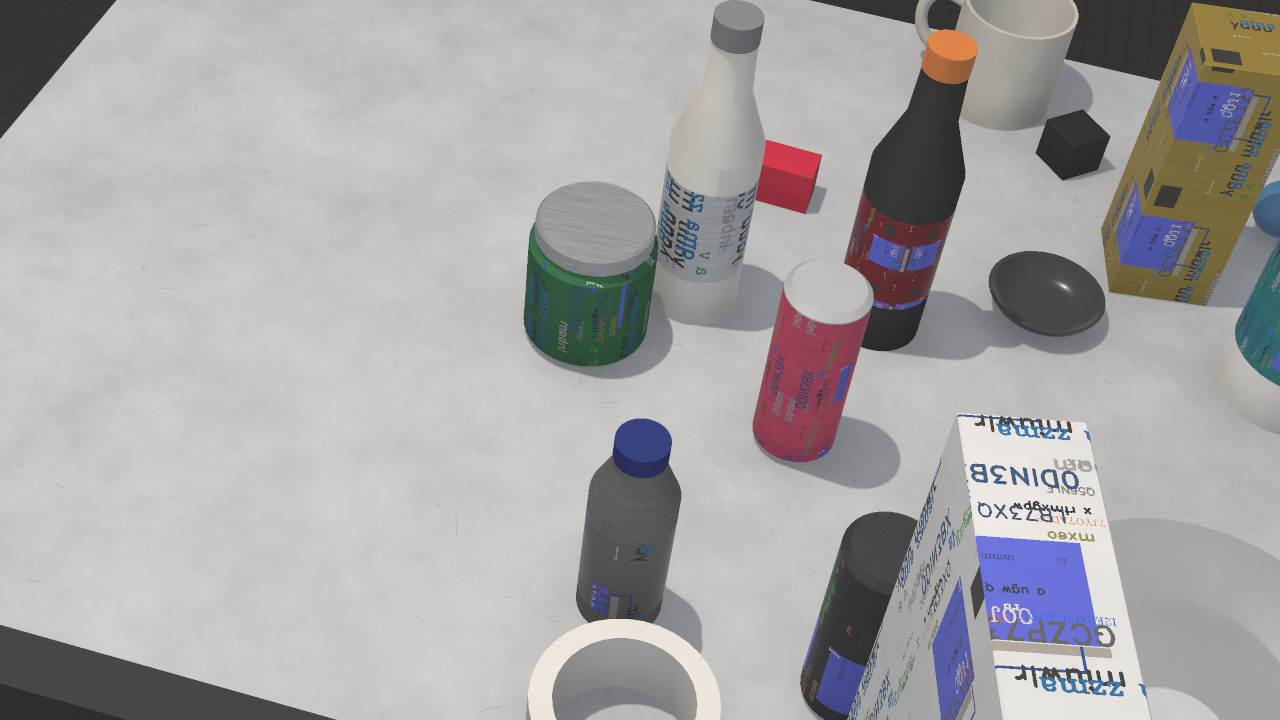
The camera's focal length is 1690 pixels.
Prompt: What's the z-distance of pixel <789, 367> from the camera (centimeters)?
Response: Looks like 100.3 cm.

Prompt: Depth-wise, the can at <811, 359> or the cube at <1072, 144>: which comes first?
Response: The can is nearer the lens.

Prompt: Tell me how far it is between the box at <1197, 158> and the can at <811, 359>. Use centimeters.
Response: It's about 31.9 cm.

Prompt: So how far is the cube at <1072, 144> from the bottle at <913, 194> (centimeters)?
Response: About 27.6 cm.

Prompt: Tell me whether the bottle at <913, 194> is closer to the camera than pixel <1057, 542>. (Y/N)
Response: N

Prompt: Looking at this photo, what's the depth of pixel <1167, 225> (centimeters)?
Response: Roughly 115.2 cm from the viewpoint.

Prompt: How far does pixel <1017, 475> sit from pixel <1167, 225> (centimeters)?
Response: About 54.2 cm.

Prompt: Find the depth of the box at <1197, 158>. Use centimeters.
Response: 110.9 cm or so.

